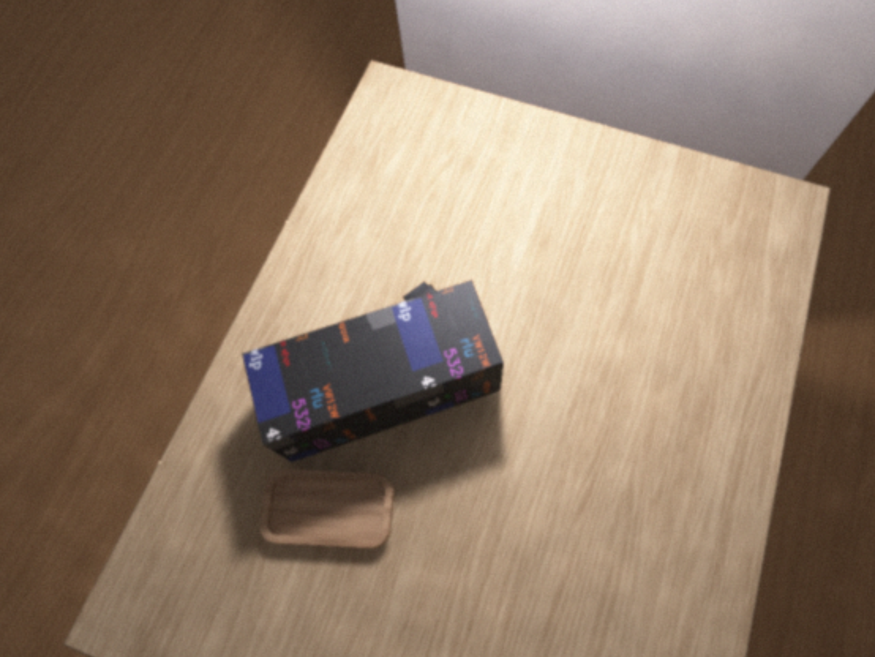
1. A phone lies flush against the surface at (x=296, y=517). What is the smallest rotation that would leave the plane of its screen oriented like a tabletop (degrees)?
0
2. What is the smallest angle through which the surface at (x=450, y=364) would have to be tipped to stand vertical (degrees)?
90
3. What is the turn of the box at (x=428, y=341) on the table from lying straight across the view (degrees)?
18
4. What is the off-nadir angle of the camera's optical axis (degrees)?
21
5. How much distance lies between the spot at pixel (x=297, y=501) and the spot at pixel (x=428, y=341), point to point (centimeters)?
21
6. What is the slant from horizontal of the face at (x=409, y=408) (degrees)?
90
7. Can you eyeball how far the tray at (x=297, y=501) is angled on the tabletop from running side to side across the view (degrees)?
4
